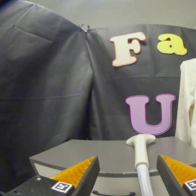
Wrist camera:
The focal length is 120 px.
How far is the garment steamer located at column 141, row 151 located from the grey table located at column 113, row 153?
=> 11.9 cm
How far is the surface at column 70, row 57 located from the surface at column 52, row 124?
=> 46.5 cm
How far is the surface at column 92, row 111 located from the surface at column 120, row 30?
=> 78.4 cm
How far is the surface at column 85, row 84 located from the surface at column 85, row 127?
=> 28.8 cm
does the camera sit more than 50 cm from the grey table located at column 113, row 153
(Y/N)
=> N
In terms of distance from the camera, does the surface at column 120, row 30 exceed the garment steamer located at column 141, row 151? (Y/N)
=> Y
